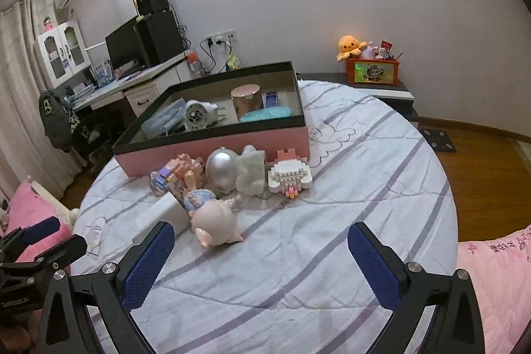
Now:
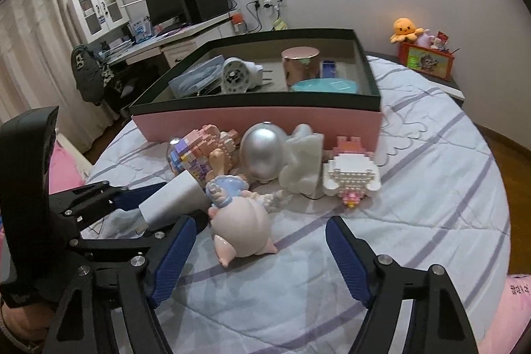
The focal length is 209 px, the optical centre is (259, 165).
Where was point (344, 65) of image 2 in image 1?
[285, 93]
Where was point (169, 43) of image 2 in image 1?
[130, 87]
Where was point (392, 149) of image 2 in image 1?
[325, 152]
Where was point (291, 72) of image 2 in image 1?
[240, 107]
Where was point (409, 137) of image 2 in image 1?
[339, 141]
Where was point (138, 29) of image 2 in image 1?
[100, 73]
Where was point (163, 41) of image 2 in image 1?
[125, 85]
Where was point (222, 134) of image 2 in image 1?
[192, 160]
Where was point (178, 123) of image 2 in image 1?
[153, 159]
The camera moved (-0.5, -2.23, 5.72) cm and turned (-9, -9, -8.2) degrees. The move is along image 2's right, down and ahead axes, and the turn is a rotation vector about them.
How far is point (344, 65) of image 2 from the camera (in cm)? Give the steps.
In image 1: (285, 93)
Lens distortion: too large to triangulate
Depth ≈ 28.7 cm
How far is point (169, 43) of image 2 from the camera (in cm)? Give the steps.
In image 1: (130, 87)
Lens distortion: too large to triangulate
Depth ≈ 106.5 cm
